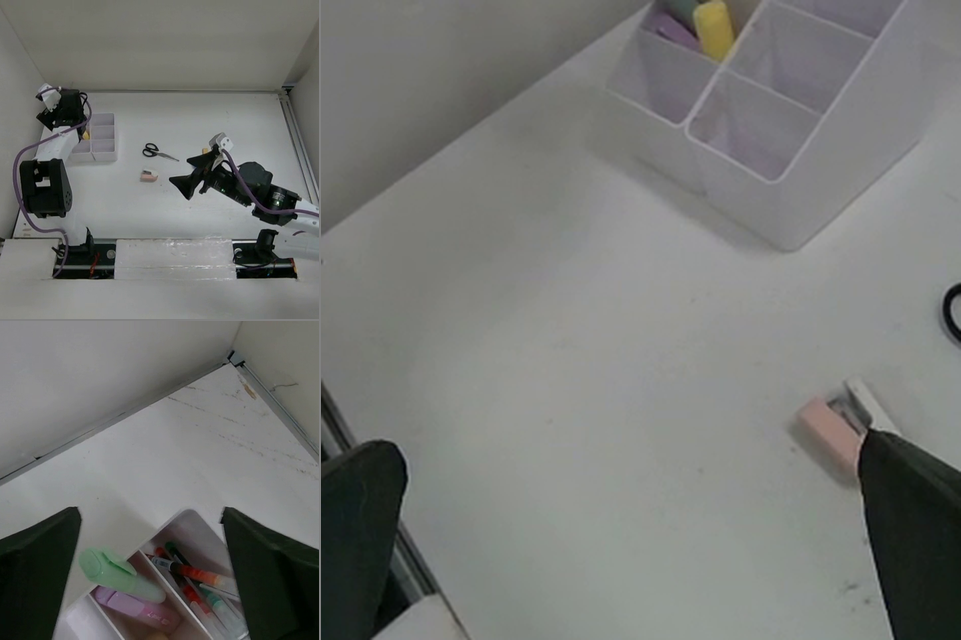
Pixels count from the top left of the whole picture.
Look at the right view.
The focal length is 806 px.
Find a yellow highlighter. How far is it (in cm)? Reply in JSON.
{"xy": [712, 27], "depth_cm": 54.9}
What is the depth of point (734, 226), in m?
0.589
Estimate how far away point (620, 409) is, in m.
0.526
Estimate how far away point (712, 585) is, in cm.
44.3
